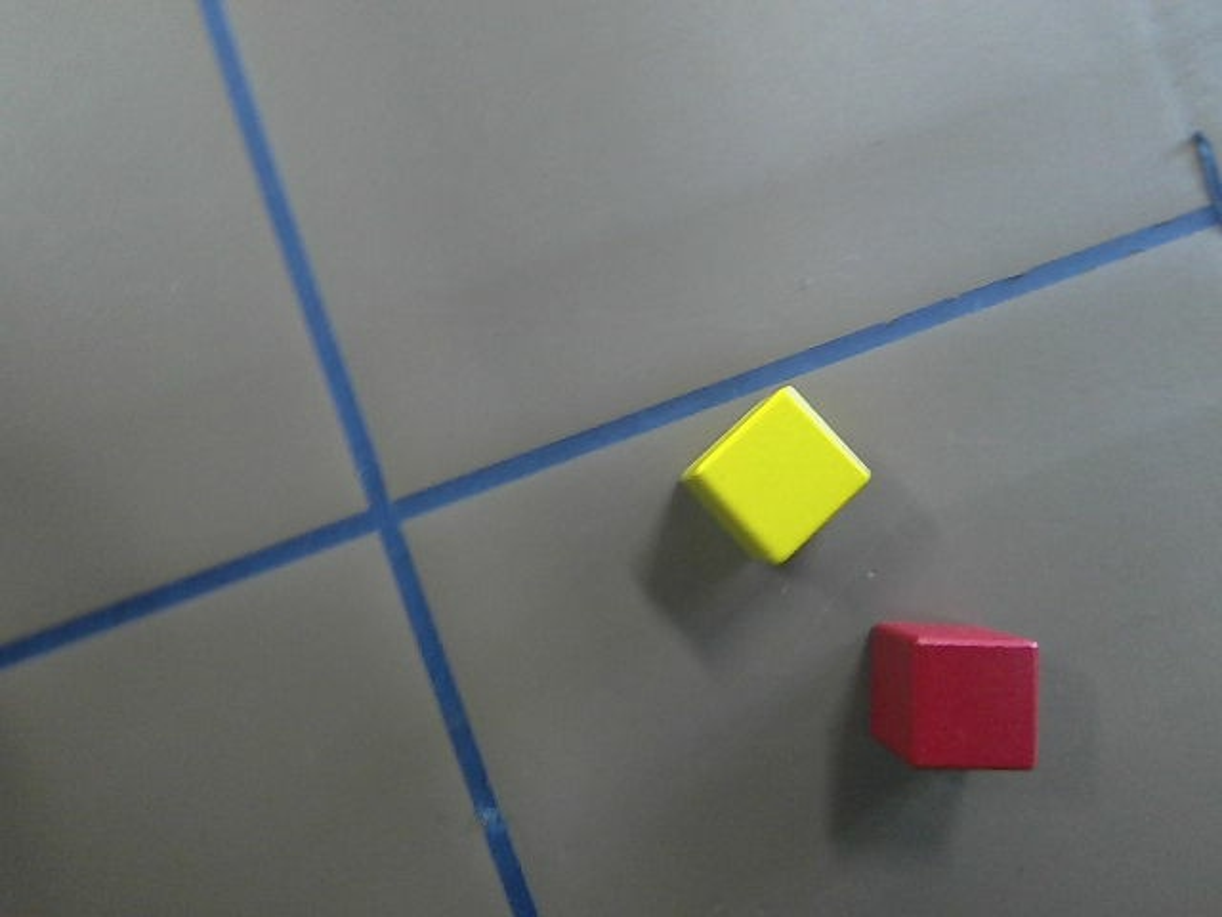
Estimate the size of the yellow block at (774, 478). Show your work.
Real span ≈ 5.6 cm
Opposite edges: (723, 526), (830, 427)
Span in pixels = √((830 - 723)² + (526 - 427)²) = 146 px
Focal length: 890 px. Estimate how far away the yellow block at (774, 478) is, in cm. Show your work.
Distance from the camera = focal length × real span / span in pixels = 890 × 5.6 / 146 = 34.1 cm
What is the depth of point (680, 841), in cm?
37.4
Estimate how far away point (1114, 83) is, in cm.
40.4
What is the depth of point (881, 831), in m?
0.379
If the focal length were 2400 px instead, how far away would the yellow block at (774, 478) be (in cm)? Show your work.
Distance from the camera = focal length × real span / span in pixels = 2400 × 5.6 / 146 = 92.1 cm
